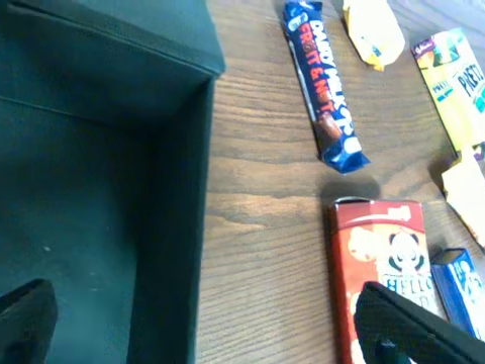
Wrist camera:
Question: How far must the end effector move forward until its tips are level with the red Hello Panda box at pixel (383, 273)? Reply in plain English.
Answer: In the gripper's forward direction, the gap from the tips to the red Hello Panda box at pixel (383, 273) measures 10.2 centimetres.

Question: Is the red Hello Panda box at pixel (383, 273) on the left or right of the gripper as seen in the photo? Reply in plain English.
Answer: To line up with the red Hello Panda box at pixel (383, 273), the gripper must shift right.

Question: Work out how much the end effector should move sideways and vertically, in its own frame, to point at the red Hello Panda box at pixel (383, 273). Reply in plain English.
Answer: The sideways and vertical offset from the gripper's axis to the red Hello Panda box at pixel (383, 273) is 12.4 centimetres to the right and 8.2 centimetres down.

